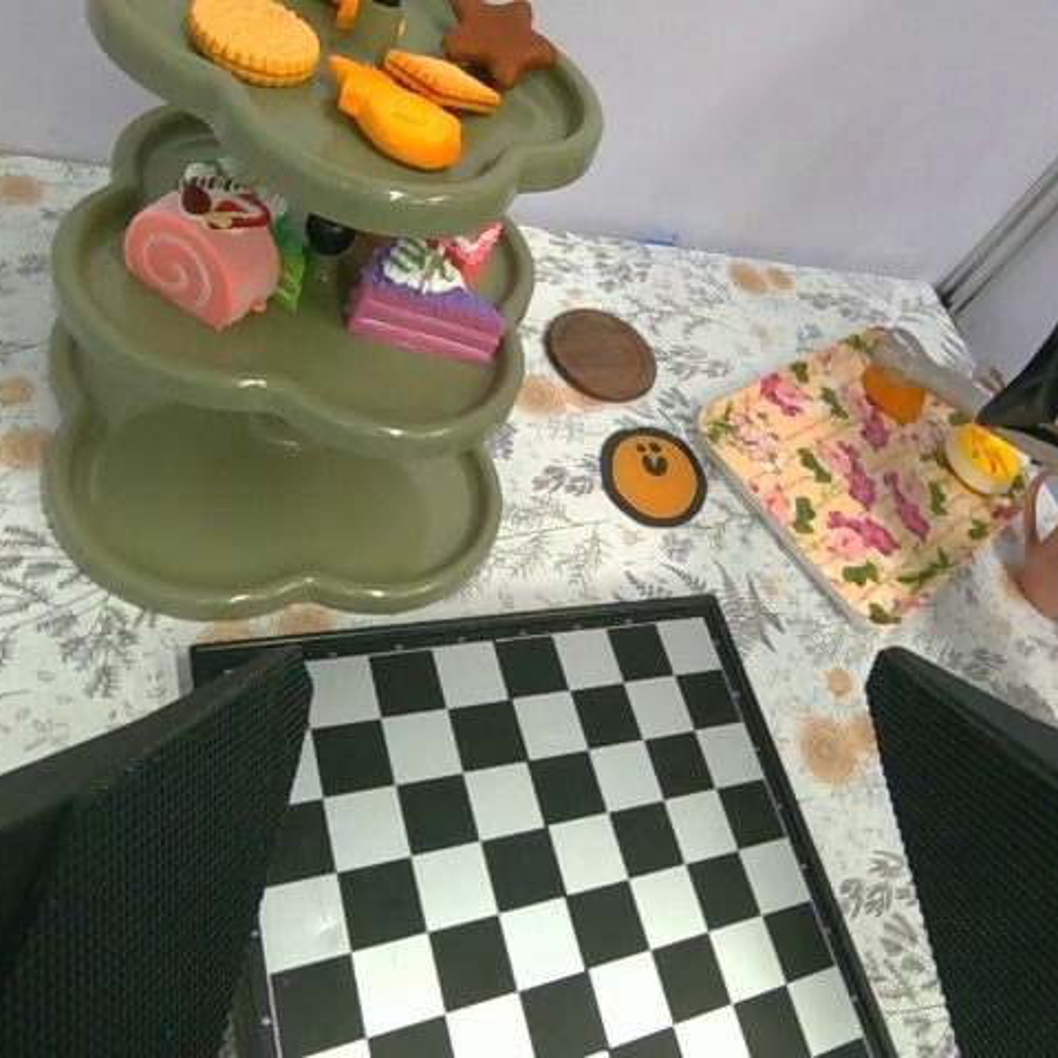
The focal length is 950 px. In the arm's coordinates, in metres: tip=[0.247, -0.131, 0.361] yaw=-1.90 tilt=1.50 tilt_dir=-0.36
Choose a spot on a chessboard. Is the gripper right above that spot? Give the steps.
Chessboard: pixel (545, 891)
Where the gripper would land: (289, 1004)
Gap right in the picture ≈ 0.112 m
Gap up in the picture ≈ 0.059 m
Picture right, in the arm's axes = (cos(yaw), sin(yaw)) = (cos(-1.90), sin(-1.90)) = (-0.323, -0.946)
Picture up, in the arm's axes = (-sin(yaw), cos(yaw)) = (0.946, -0.323)
Move = gap right · picture right + gap up · picture up = 0.112 · (-0.323, -0.946) + 0.059 · (0.946, -0.323) = (0.020, -0.125) m
Target = tip + move = (0.247, -0.131) + (0.020, -0.125) = (0.267, -0.256) m
Distance to move = √(0.020² + (-0.125)²) = 0.127 m
Lined up (within 0.02 m)? 0.127 ≥ 0.02, so no
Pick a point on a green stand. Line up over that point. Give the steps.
Green stand: pixel (267, 468)
Where the gripper would land: (289, 1004)
Gap right in the picture ≈ -0.065 m
Gap up in the picture ≈ 0.279 m
Picture right, in the arm's axes = (cos(yaw), sin(yaw)) = (cos(-1.90), sin(-1.90)) = (-0.323, -0.946)
Picture up, in the arm's axes = (-sin(yaw), cos(yaw)) = (0.946, -0.323)
Move = gap right · picture right + gap up · picture up = -0.065 · (-0.323, -0.946) + 0.279 · (0.946, -0.323) = (0.285, -0.029) m
Target = tip + move = (0.247, -0.131) + (0.285, -0.029) = (0.532, -0.160) m
Distance to move = √(0.285² + (-0.029)²) = 0.286 m
Already lined up (within 0.02 m)? 0.286 ≥ 0.02, so no
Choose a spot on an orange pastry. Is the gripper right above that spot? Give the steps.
Orange pastry: pixel (428, 76)
Where the gripper would land: (289, 1004)
Gap right in the picture ≈ -0.038 m (as if seen from straight overhead; perspective puts the point's pixel right of the landing spot)
Gap up in the picture ≈ 0.298 m
Picture right, in the arm's axes = (cos(yaw), sin(yaw)) = (cos(-1.90), sin(-1.90)) = (-0.323, -0.946)
Picture up, in the arm's axes = (-sin(yaw), cos(yaw)) = (0.946, -0.323)
Move = gap right · picture right + gap up · picture up = -0.038 · (-0.323, -0.946) + 0.298 · (0.946, -0.323) = (0.294, -0.060) m
Target = tip + move = (0.247, -0.131) + (0.294, -0.060) = (0.541, -0.191) m
Distance to move = √(0.294² + (-0.060)²) = 0.300 m
Lined up (within 0.02 m)? 0.300 ≥ 0.02, so no
